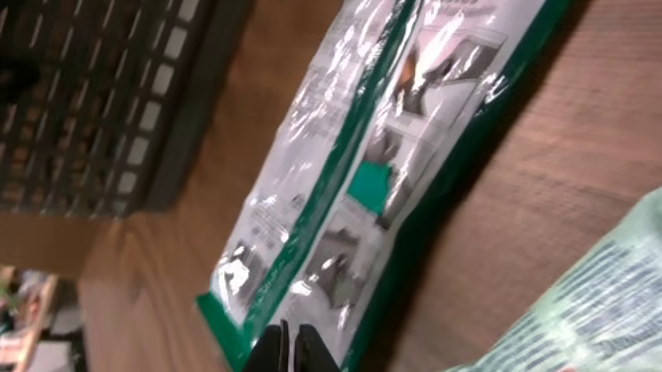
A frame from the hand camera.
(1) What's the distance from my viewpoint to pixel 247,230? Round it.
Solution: About 27 cm.
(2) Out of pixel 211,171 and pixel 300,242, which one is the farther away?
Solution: Pixel 211,171.
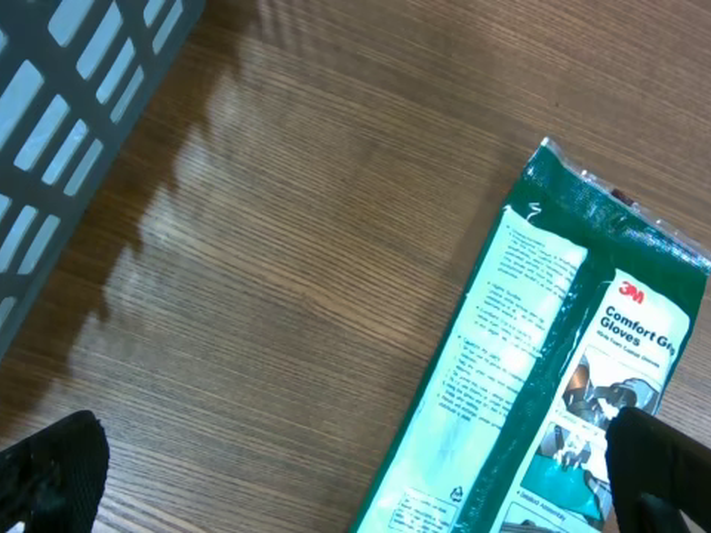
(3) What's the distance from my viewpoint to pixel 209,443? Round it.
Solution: About 25 cm.
